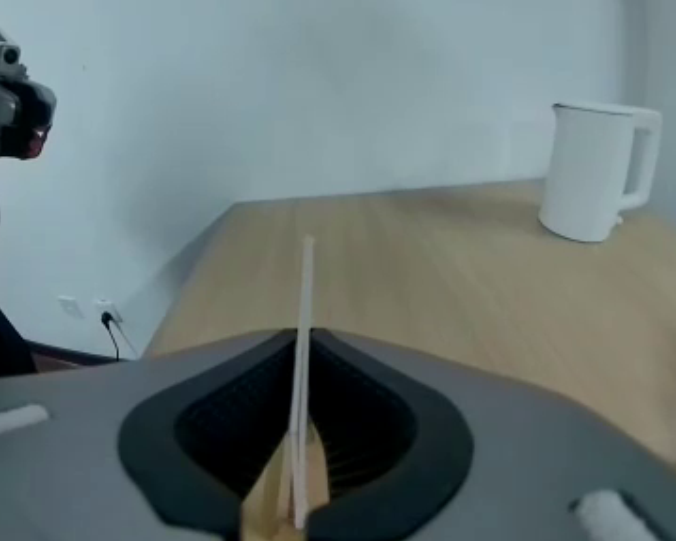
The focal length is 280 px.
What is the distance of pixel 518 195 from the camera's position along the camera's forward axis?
0.598 metres

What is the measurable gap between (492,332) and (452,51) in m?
0.556

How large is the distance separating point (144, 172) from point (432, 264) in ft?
2.234

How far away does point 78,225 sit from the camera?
65.6 centimetres

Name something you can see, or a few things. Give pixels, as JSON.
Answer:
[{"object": "thin white card", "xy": [304, 355]}]

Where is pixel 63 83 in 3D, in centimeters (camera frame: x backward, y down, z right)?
(-41.8, -42.7, -70.0)

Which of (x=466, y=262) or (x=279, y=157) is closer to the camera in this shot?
(x=466, y=262)

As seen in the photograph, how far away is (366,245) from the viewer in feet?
1.582

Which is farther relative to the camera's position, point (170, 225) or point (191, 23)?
point (170, 225)

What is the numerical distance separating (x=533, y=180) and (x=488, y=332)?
1.845ft

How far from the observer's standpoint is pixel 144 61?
428 mm

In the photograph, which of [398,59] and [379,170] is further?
[379,170]

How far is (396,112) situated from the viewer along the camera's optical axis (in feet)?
1.807

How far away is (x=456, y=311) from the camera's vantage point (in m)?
0.353

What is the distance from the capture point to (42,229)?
656 mm

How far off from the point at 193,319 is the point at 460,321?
334mm

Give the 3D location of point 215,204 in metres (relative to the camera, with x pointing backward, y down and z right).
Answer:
(-0.648, -0.154, -0.302)

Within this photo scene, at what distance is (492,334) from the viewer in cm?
31.9
